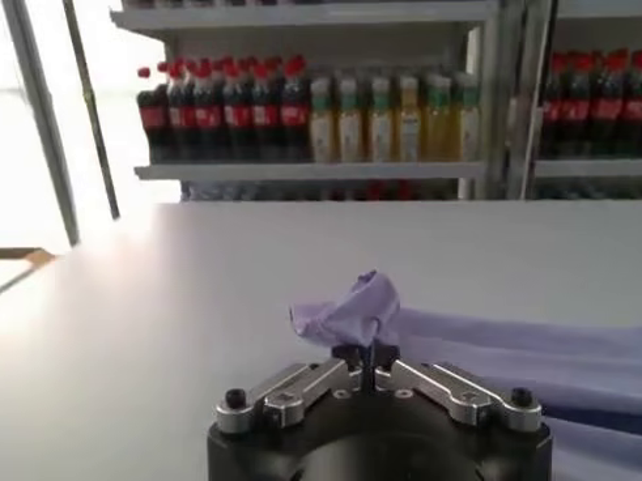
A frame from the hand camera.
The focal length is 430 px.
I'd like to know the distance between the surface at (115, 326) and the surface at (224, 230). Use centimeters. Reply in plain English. A string stretched from the surface at (115, 326) to the surface at (224, 230) would measure 19.3 centimeters.
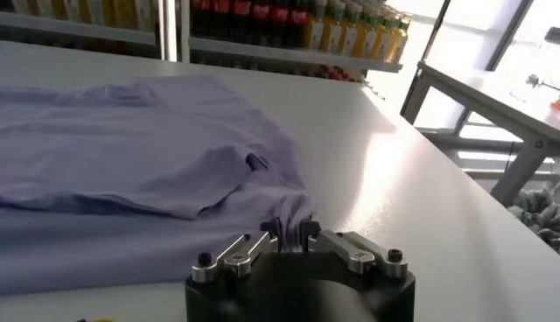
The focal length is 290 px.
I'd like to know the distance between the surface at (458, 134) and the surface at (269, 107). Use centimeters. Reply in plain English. A string stretched from the surface at (458, 134) to the surface at (269, 107) would measure 238.2 centimeters.
